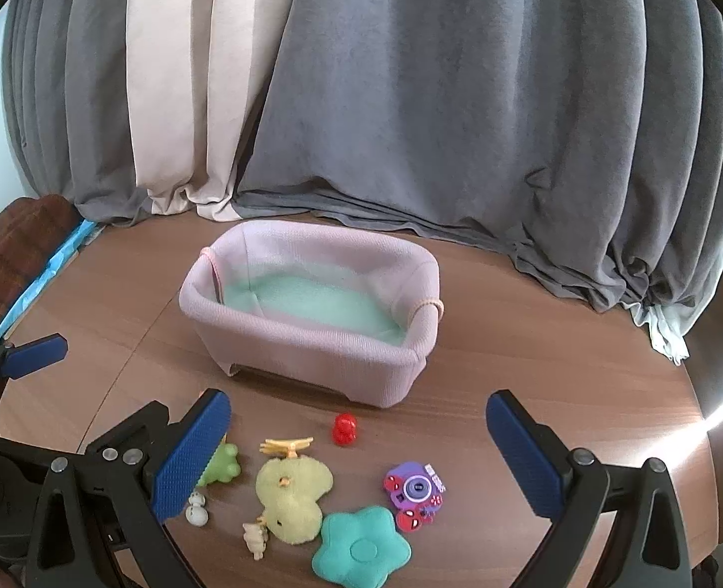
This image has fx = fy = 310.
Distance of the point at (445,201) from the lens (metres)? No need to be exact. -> Estimated at 0.50 metres.
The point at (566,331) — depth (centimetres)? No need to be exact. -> The depth is 40 centimetres.
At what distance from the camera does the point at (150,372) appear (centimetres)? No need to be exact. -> Somewhere near 30 centimetres.
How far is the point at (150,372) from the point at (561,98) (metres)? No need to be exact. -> 0.68 metres or so.
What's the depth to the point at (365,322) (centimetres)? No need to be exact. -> Maybe 35 centimetres.
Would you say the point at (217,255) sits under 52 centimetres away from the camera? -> yep
